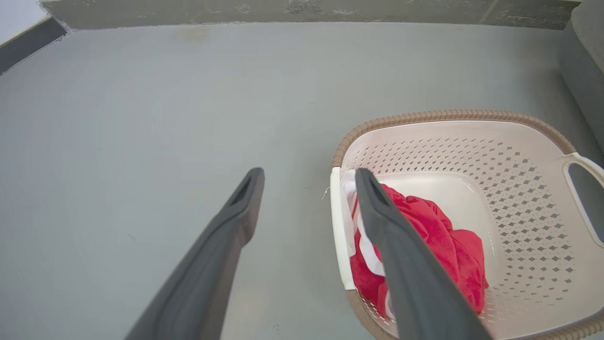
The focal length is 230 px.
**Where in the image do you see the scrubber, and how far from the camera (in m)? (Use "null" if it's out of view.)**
null

**Give a pixel on the red garment, and its distance along the optical axis in m. (Use "null" if it's out of view.)**
(439, 236), 0.236 meters

